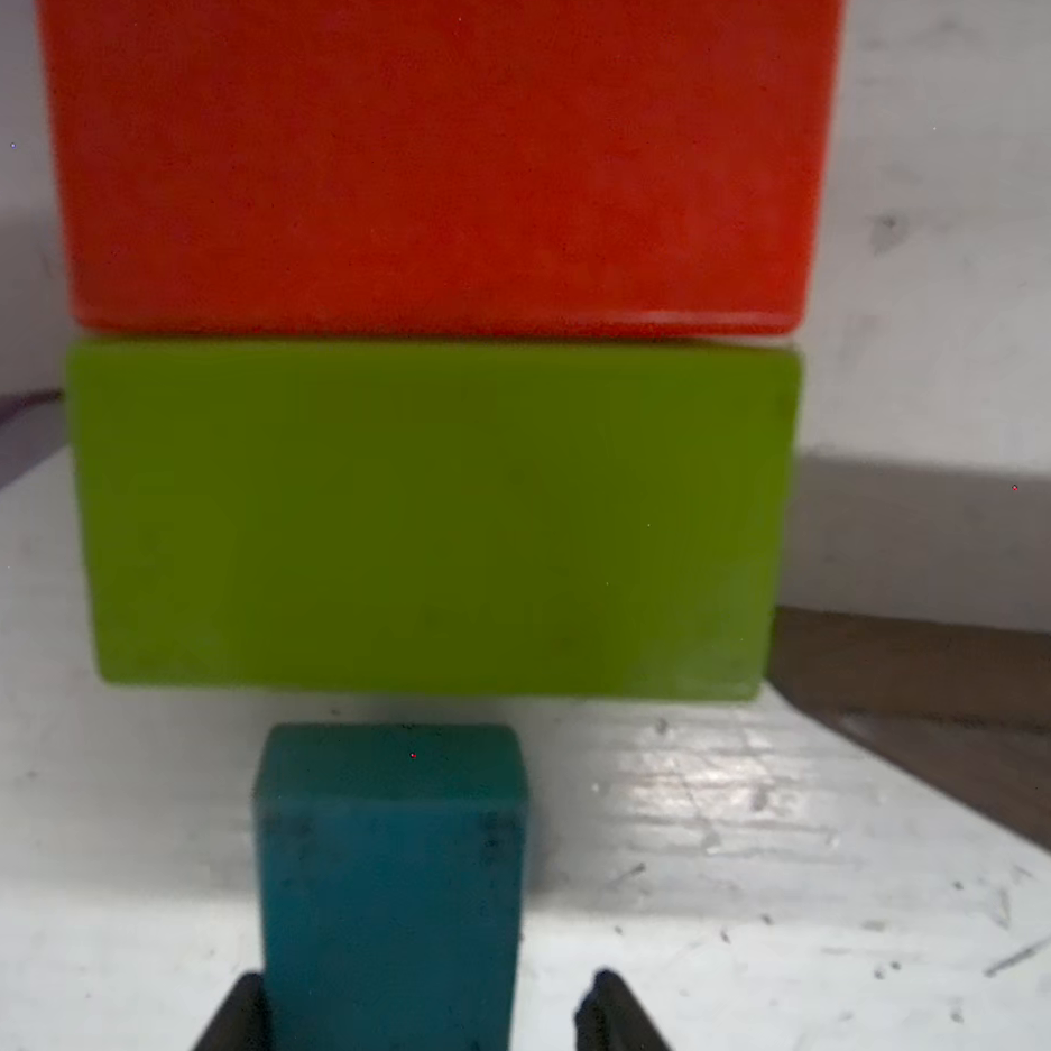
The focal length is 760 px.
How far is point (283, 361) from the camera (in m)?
0.062
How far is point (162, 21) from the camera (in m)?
0.056
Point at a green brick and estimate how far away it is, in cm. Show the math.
Position in the image: (369, 516)
Edges: (80, 507), (781, 523)
Apparent size = sqrt((781 - 80)**2 + (523 - 507)**2) = 701 px
Actual size ~ 6.0 cm
Depth = focal length * actual size / apparent size = 760 * 6.0 / 701 = 6.5 cm
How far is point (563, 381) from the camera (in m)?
0.061
